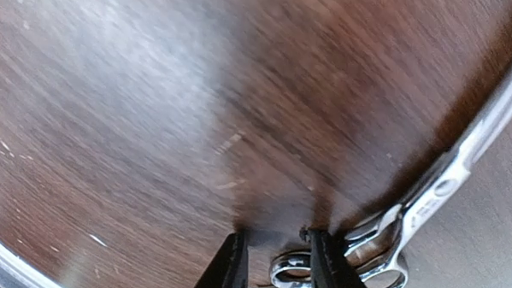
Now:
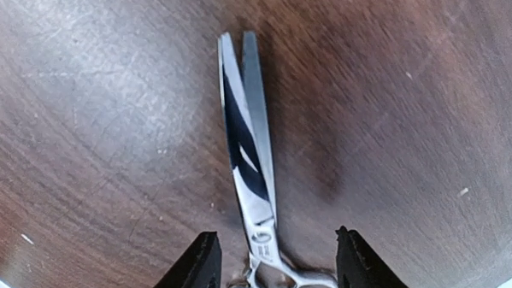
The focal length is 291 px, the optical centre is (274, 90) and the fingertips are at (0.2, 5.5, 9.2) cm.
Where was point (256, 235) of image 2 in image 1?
[440, 183]
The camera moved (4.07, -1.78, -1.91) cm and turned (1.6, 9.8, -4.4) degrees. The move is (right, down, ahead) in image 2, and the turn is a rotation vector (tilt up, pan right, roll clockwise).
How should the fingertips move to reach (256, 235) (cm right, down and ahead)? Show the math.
Match in image 1: (440, 183)
Lens distortion: too large to triangulate
Estimated depth ≈ 9.5 cm
Right of the camera ≈ -0.6 cm
Down from the camera ≈ 5.2 cm
Offset = (right, down, depth) - fingertips = (-0.6, 5.2, 9.5) - (0.2, 5.5, 9.2) = (-0.8, -0.3, 0.3) cm
Between the fingers? yes
